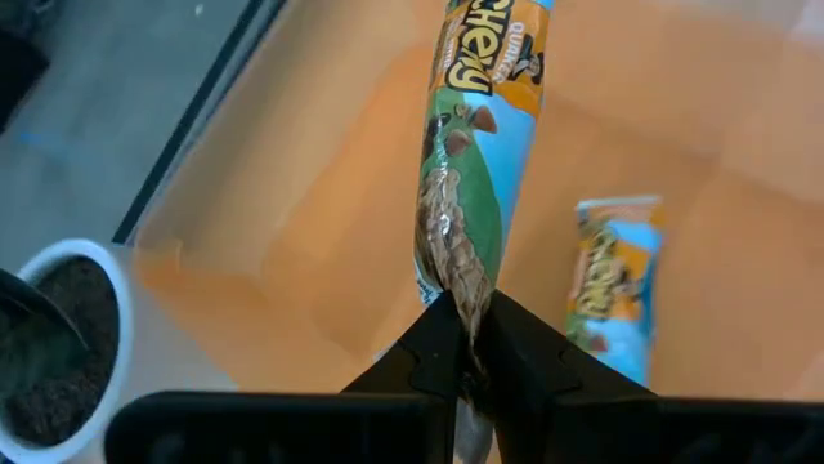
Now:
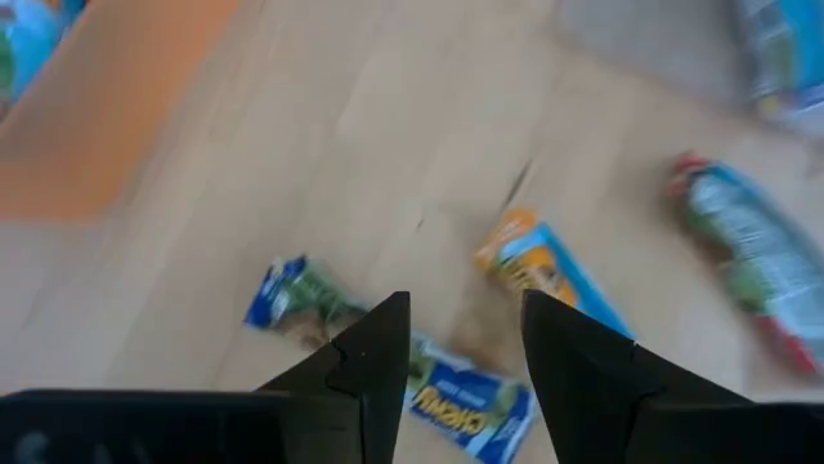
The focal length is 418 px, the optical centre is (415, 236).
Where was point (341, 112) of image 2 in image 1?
out of view
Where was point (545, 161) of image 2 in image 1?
out of view
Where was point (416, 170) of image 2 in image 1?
out of view
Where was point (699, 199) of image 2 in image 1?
out of view
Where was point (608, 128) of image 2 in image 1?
out of view
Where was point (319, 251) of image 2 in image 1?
out of view
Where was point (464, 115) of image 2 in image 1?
out of view
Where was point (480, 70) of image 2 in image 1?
out of view
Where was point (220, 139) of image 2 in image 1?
out of view
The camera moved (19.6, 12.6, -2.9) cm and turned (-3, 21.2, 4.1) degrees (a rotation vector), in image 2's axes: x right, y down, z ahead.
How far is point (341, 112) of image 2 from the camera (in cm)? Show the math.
In image 1: out of view, so can't triangulate
Depth by eye ≈ 21.6 cm
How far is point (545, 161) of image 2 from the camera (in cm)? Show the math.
In image 1: out of view, so can't triangulate
Depth by eye ≈ 21.4 cm
